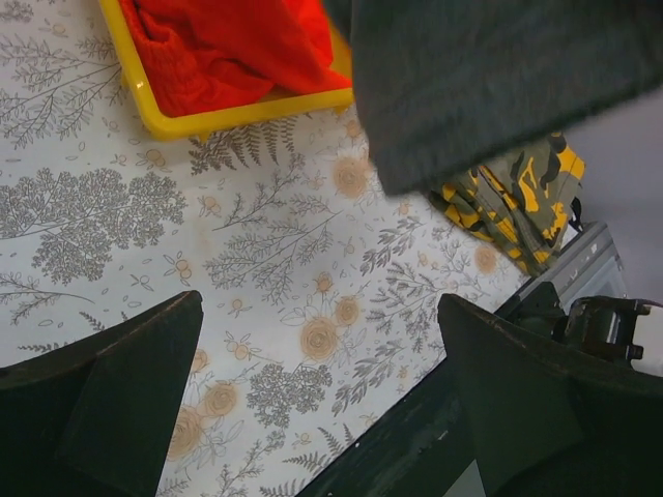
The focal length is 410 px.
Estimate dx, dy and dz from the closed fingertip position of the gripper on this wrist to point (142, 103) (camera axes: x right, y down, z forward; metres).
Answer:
(-0.126, -0.123, 0.133)

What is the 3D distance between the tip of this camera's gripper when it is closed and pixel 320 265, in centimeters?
25.7

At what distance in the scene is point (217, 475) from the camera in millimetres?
335

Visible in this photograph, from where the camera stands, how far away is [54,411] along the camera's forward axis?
6.9 cm

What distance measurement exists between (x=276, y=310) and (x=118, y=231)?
0.149 metres

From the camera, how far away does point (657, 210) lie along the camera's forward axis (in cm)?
60.2

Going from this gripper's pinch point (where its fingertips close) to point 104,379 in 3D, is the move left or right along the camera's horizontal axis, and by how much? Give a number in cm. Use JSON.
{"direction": "left", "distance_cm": 4.4}

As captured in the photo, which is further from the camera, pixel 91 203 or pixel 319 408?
pixel 319 408

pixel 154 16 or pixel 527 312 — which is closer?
pixel 154 16

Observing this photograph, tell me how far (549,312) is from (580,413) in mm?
527

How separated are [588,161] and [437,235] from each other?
341 millimetres

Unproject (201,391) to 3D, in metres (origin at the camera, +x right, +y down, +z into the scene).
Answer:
(-0.102, 0.116, 0.337)

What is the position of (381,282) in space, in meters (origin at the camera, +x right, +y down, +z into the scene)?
(0.063, 0.032, 0.440)

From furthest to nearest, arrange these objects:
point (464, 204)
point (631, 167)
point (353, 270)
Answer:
1. point (631, 167)
2. point (464, 204)
3. point (353, 270)

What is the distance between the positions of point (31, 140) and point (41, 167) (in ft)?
0.070

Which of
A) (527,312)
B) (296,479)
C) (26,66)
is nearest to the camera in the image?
(26,66)

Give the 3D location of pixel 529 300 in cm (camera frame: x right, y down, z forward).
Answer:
(28.2, 6.6, 55.2)

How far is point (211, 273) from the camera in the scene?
35.3cm

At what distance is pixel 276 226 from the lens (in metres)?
0.388

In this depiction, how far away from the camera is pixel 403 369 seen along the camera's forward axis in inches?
17.34

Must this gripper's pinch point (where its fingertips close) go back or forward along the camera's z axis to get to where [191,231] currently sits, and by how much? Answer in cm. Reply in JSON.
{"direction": "forward", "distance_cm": 20.0}

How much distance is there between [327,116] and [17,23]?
27.0 centimetres

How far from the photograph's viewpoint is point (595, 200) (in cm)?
65.8

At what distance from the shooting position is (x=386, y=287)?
0.442 m

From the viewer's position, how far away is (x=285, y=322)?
381 mm

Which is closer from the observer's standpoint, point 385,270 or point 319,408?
point 319,408

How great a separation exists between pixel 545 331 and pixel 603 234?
0.994 ft
